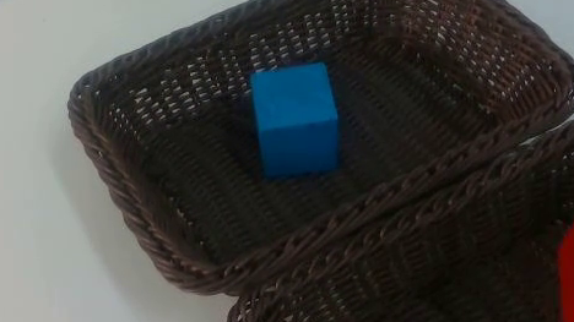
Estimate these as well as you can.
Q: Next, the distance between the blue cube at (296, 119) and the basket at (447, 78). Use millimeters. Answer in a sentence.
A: Measured point to point, the blue cube at (296, 119) and the basket at (447, 78) are 146 mm apart.
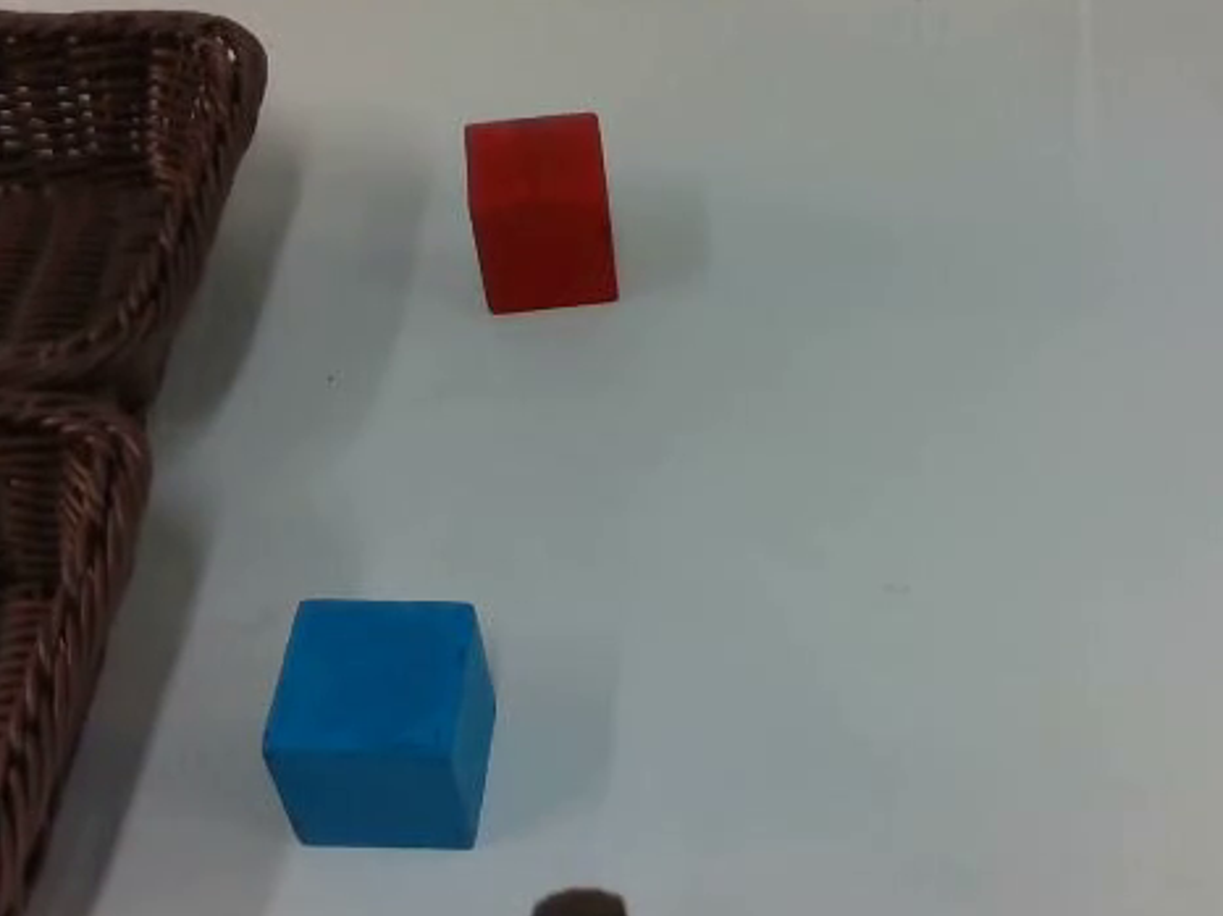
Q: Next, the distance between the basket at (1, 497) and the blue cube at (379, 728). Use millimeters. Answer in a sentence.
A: Measured point to point, the basket at (1, 497) and the blue cube at (379, 728) are 154 mm apart.
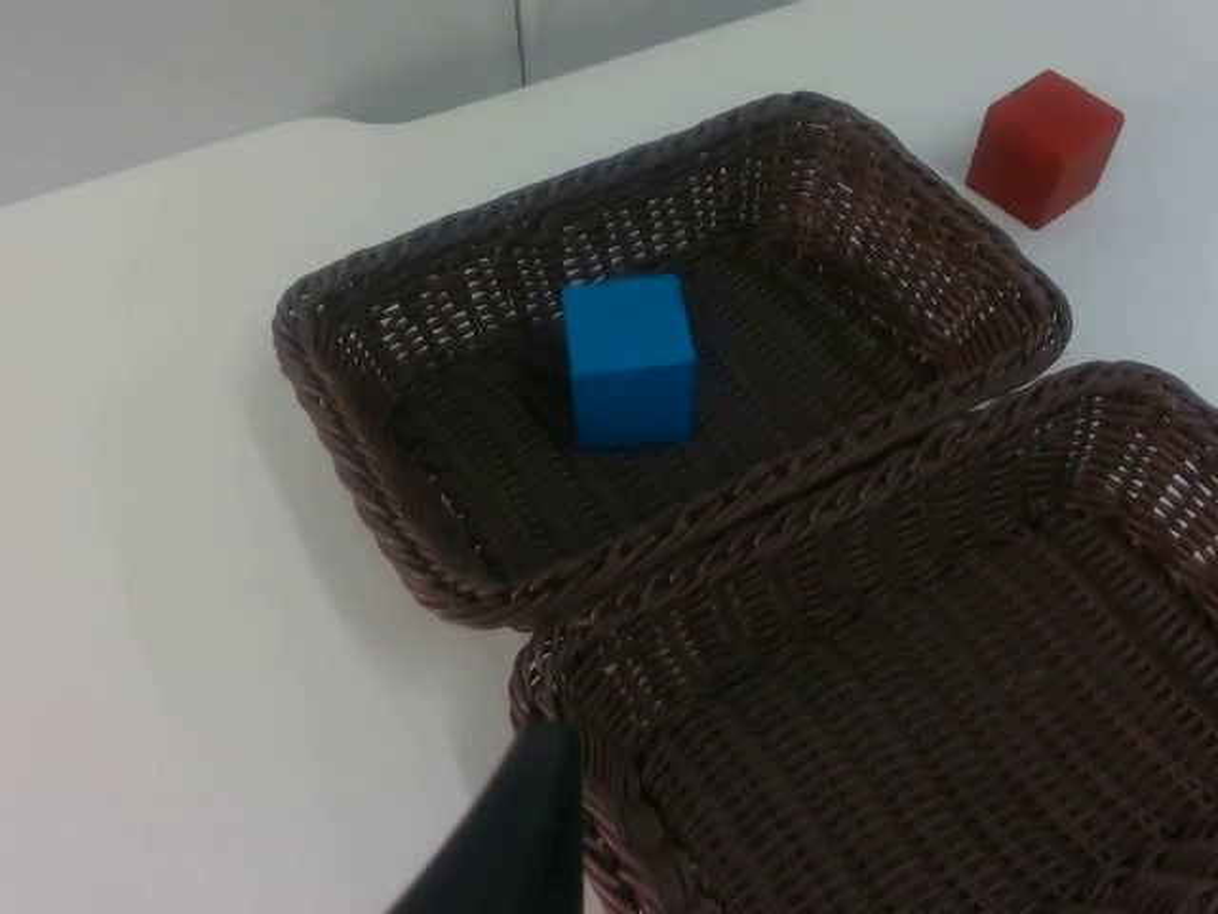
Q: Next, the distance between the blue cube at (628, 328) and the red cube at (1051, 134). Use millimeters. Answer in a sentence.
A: Measured point to point, the blue cube at (628, 328) and the red cube at (1051, 134) are 253 mm apart.
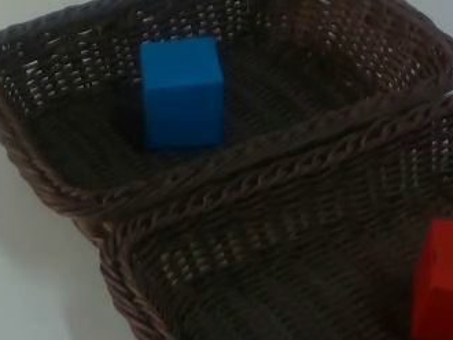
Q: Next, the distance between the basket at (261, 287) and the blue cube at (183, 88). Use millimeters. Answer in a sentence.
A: Measured point to point, the basket at (261, 287) and the blue cube at (183, 88) are 136 mm apart.
